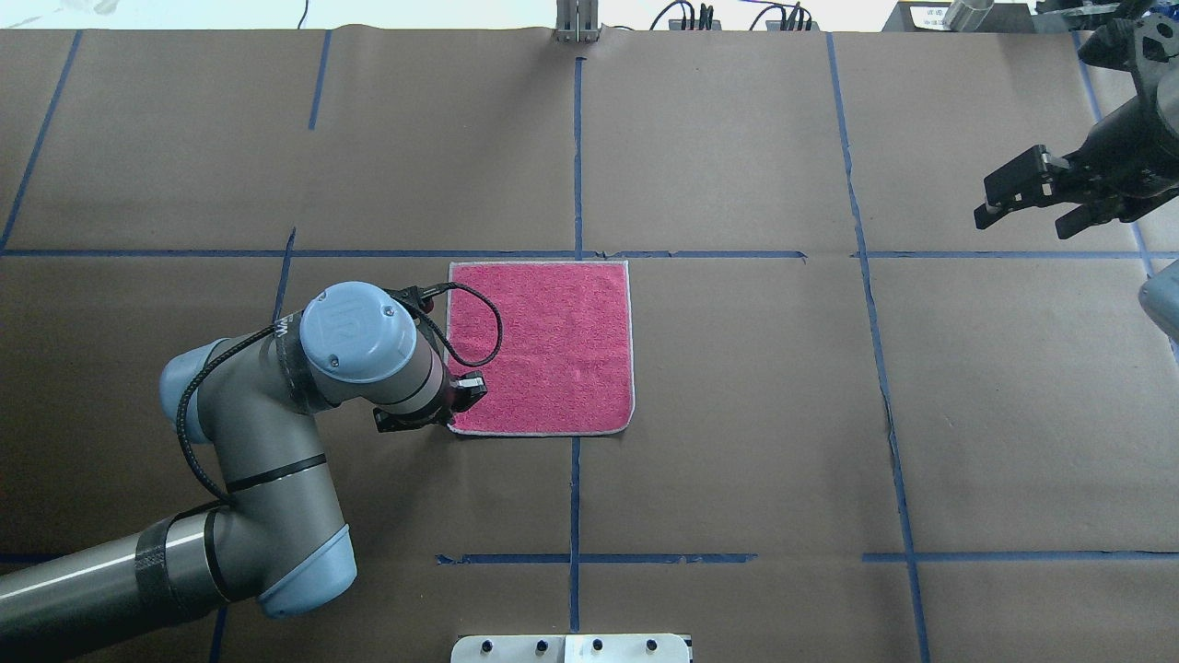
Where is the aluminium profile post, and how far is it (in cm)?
(576, 21), 99.2 cm
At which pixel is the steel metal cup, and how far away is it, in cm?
(963, 15), 107.7 cm
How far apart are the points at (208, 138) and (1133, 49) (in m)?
1.097
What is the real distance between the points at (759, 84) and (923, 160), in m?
0.271
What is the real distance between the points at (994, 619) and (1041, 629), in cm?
5.2
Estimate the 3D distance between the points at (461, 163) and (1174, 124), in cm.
78.4
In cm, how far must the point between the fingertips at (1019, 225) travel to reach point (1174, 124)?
17.6
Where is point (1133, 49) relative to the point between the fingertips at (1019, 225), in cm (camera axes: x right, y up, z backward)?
0.0, 11.5, 13.4
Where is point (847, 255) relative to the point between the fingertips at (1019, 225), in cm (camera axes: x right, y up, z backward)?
-6.5, 0.1, -26.3
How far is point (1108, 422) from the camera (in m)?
0.821
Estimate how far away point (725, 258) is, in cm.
89.7
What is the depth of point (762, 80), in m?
1.009
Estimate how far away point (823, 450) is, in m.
0.802
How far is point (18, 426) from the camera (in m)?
0.799
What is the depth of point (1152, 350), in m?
0.857
